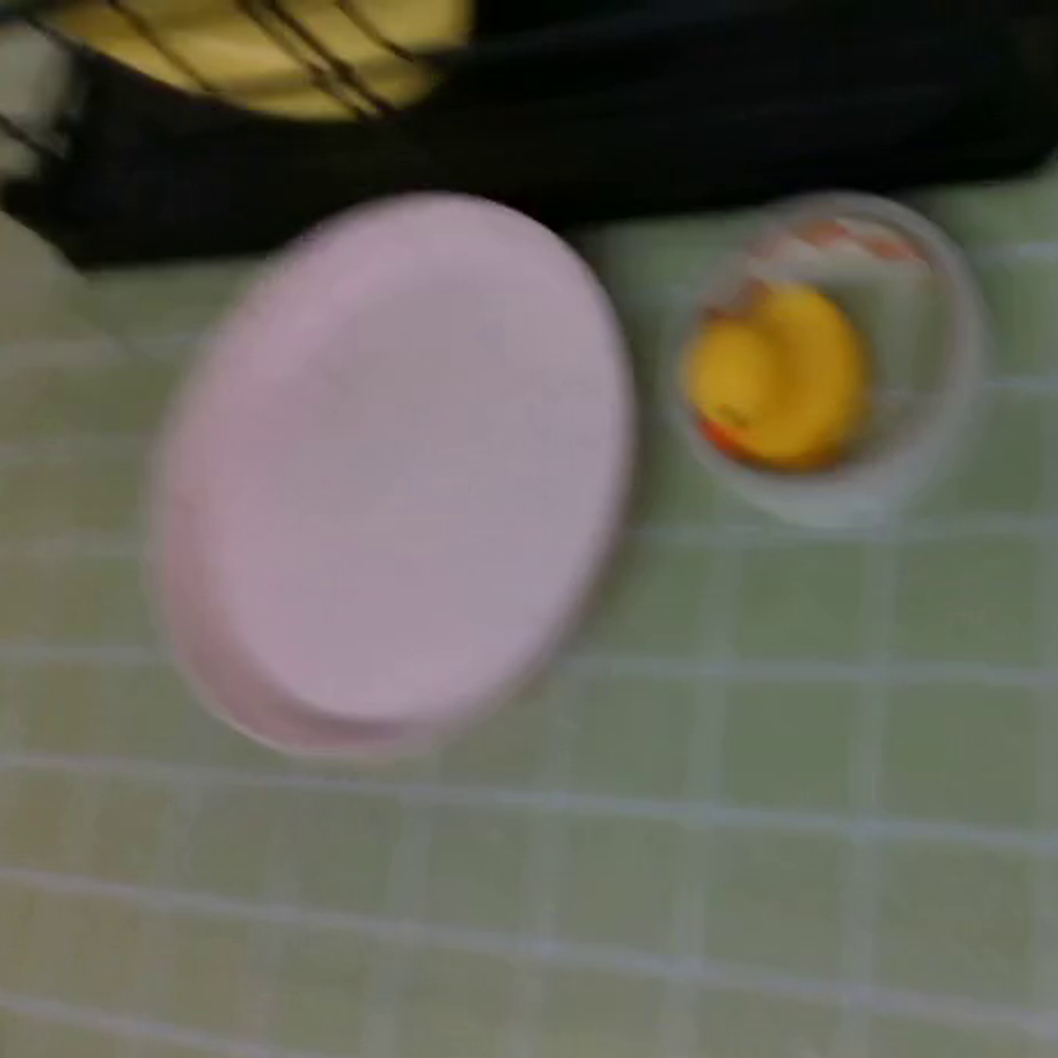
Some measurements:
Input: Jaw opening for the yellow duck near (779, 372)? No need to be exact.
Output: 5 centimetres.
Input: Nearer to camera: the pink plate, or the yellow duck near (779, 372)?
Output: The yellow duck.
